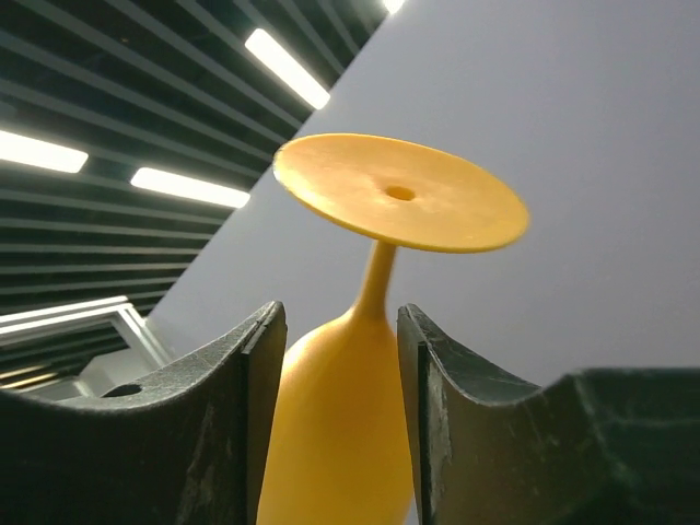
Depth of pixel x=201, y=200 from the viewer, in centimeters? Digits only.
287.6

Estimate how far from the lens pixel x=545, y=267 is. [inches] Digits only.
21.6

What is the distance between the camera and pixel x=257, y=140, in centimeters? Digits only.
281.5

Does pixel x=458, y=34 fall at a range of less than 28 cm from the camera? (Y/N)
N

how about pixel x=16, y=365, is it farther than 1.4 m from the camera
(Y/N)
Y

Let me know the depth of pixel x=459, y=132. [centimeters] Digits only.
58.4

